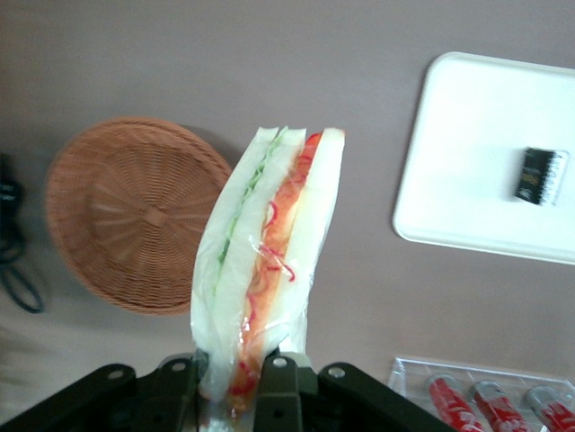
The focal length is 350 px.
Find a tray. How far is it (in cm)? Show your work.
Pixel: (476, 153)
Endpoints: (481, 251), (509, 60)
Size in pixels = sqrt((509 - 481)^2 + (251 - 60)^2) = 193 px
True size: about 27.2 cm
Depth = focal length * true size / size in pixels = 350 * 27.2 / 193 = 49.3 cm
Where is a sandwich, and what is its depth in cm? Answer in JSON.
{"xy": [270, 262], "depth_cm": 12.5}
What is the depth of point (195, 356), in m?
0.112
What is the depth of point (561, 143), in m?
0.488
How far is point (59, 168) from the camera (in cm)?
47.3
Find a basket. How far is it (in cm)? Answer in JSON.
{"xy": [127, 216], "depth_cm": 53.4}
